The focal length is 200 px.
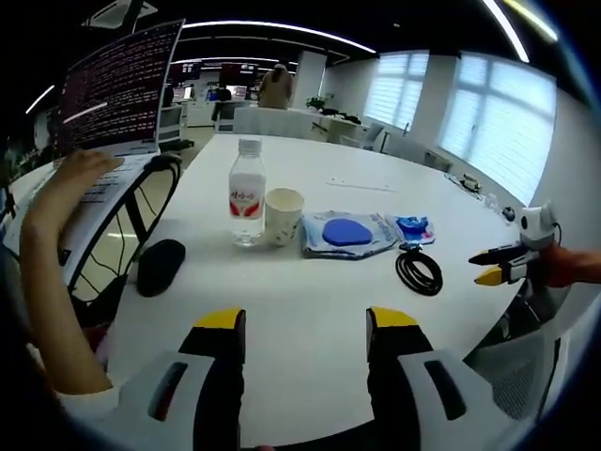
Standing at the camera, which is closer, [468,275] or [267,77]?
[468,275]

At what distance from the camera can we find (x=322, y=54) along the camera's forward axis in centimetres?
433.0

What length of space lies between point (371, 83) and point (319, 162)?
168.75 inches

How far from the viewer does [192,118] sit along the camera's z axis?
3.869 metres

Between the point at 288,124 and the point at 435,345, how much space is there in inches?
48.77

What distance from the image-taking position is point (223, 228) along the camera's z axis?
345 millimetres

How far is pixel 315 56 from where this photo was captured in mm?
4346

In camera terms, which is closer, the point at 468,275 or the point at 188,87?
the point at 468,275

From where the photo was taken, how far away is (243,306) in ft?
0.761

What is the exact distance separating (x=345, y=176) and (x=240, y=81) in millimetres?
3080

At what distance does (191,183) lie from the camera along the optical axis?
1.497ft

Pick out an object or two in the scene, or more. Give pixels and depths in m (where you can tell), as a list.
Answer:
- laptop [111, 103]
- coiled black cable [419, 270]
- black wire stand [132, 212]
- clear water bottle [246, 194]
- black mouse [160, 268]: 0.219 m
- white table [309, 291]: 0.273 m

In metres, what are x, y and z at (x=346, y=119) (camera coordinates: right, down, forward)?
(0.723, -1.902, 3.234)

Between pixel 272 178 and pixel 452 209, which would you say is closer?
pixel 272 178

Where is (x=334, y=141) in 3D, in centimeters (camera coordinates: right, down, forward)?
(52.3, -152.6, 343.7)

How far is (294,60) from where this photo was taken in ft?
14.857

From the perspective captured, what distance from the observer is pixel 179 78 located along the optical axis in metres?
2.146

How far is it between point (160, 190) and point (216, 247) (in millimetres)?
2042
